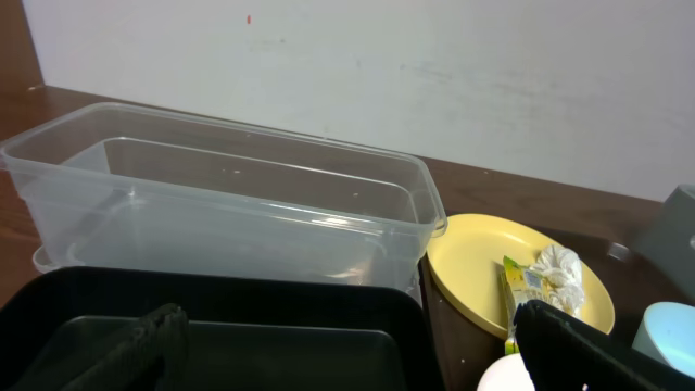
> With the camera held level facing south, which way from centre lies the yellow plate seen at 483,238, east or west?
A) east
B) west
B) west
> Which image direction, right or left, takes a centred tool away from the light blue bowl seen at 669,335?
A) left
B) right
A) left
